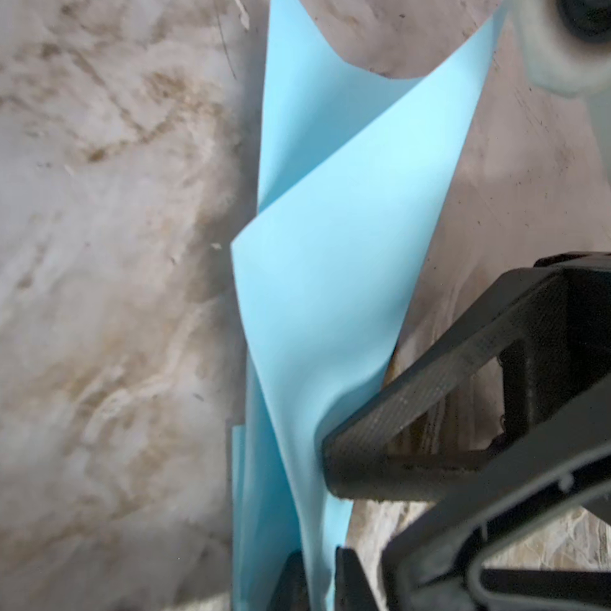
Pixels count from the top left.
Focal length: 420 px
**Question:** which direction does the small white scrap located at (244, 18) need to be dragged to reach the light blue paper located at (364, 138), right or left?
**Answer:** right

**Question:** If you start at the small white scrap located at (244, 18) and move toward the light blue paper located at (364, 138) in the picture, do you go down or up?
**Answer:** down

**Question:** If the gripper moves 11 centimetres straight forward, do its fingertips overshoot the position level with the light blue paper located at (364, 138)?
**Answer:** yes

